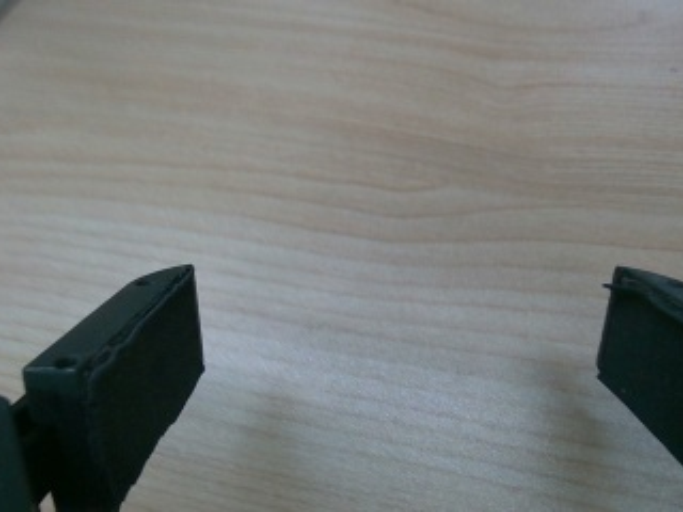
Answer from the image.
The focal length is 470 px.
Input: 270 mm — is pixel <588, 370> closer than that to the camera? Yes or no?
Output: Yes.
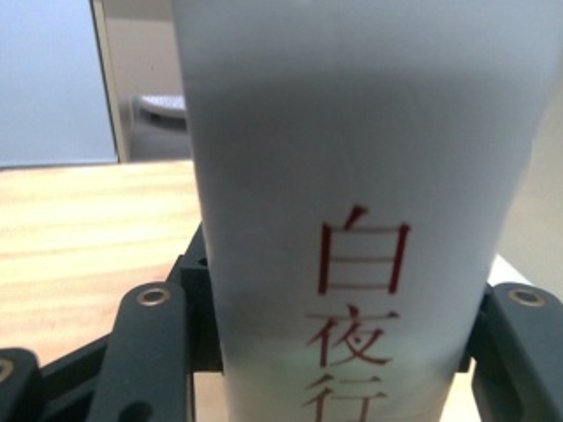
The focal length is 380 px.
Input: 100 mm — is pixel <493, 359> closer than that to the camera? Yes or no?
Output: Yes.
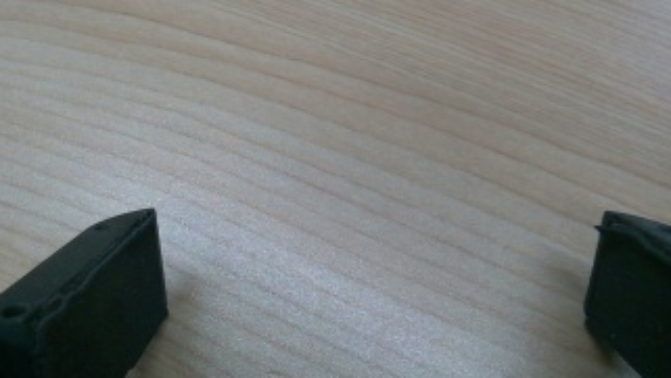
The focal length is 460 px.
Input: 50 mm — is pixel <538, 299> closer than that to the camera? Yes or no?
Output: No.
